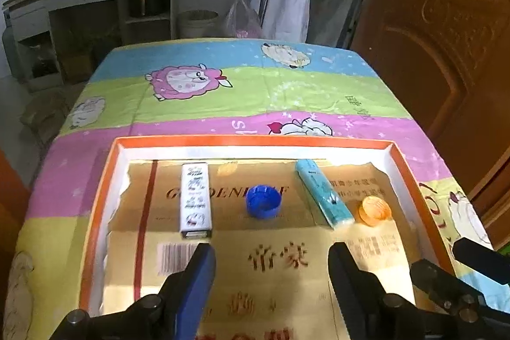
Could you estimate how far the round blue plastic cap is from the camera? Tell me briefly.
Answer: Looks like 23.0 cm.
Jaw opening for the round blue plastic cap? Tell me briefly.
Answer: It's about 3.0 cm across.
